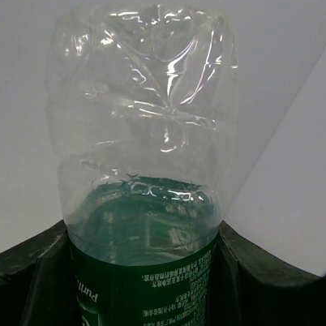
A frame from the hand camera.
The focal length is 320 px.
distance from camera to the green-label bottle @ (143, 291): 8.7 centimeters
